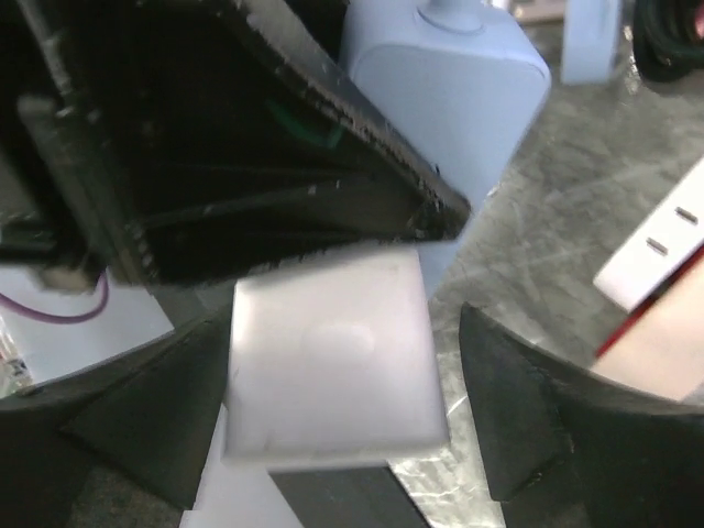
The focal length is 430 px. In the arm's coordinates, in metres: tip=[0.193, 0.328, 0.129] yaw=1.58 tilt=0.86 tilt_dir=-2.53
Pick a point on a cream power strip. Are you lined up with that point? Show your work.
Cream power strip: pixel (671, 233)
Going straight down, the gripper lands at: (466, 259)
Gap right in the picture ~ 0.091 m
Gap up in the picture ~ 0.028 m
Picture right, in the arm's axes = (cos(yaw), sin(yaw)) = (cos(1.58), sin(1.58)) = (-0.009, 1.000)
Picture up, in the arm's axes = (-sin(yaw), cos(yaw)) = (-1.000, -0.009)
Move = gap right * picture right + gap up * picture up = 0.091 * (-0.009, 1.000) + 0.028 * (-1.000, -0.009) = (-0.029, 0.091) m
Target = tip + move = (0.193, 0.328) + (-0.029, 0.091) = (0.164, 0.419) m
Length of the move = sqrt((-0.029)**2 + 0.091**2) = 0.096 m
Lined up (within 0.02 m)? 0.096 >= 0.02, so no
